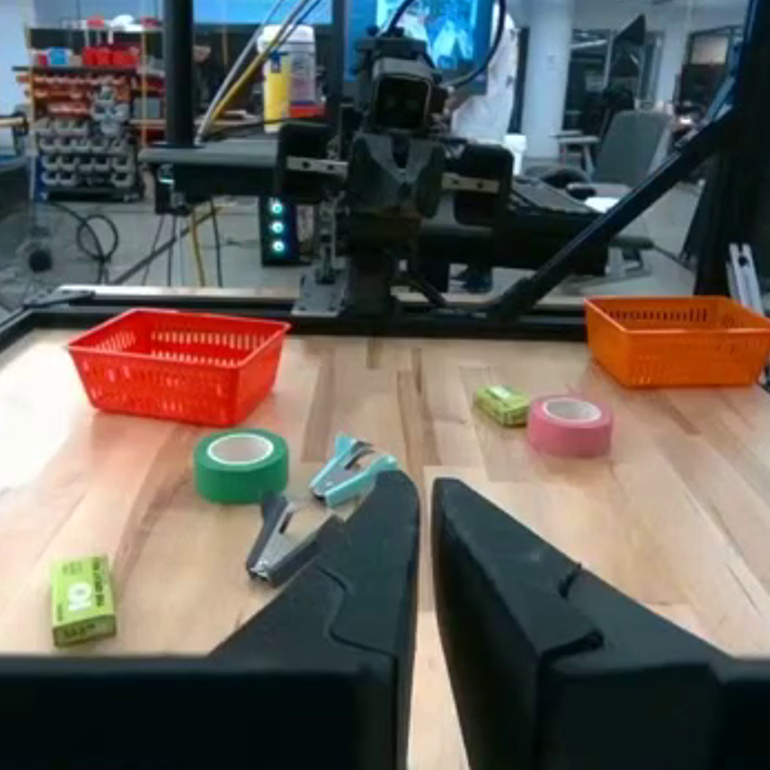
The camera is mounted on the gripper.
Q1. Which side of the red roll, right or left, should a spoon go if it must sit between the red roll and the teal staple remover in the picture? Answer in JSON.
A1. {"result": "left"}

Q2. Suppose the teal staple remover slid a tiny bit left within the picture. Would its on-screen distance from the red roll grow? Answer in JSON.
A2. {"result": "yes"}

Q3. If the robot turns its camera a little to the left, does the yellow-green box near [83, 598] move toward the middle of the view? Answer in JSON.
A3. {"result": "yes"}

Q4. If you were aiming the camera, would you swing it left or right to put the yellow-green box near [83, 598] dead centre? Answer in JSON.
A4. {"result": "left"}

